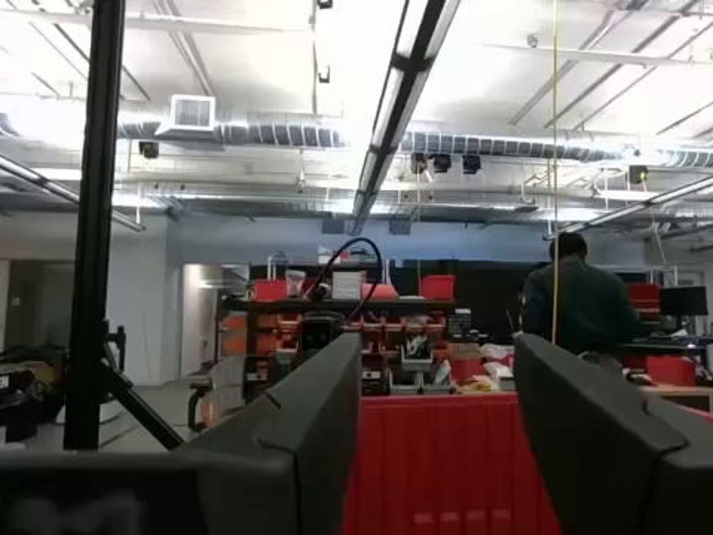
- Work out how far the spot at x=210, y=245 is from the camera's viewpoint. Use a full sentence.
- From the viewpoint of this photo, the spot at x=210, y=245 is 565.2 centimeters away.
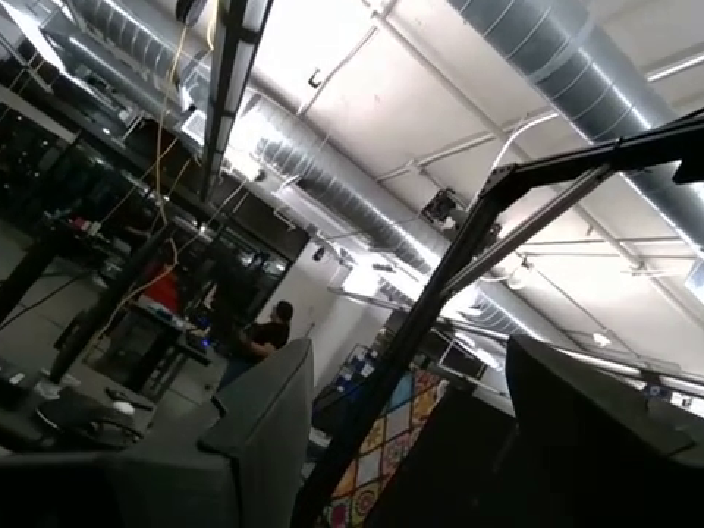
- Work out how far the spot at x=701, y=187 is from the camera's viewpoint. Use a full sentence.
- From the viewpoint of this photo, the spot at x=701, y=187 is 183.7 centimeters away.
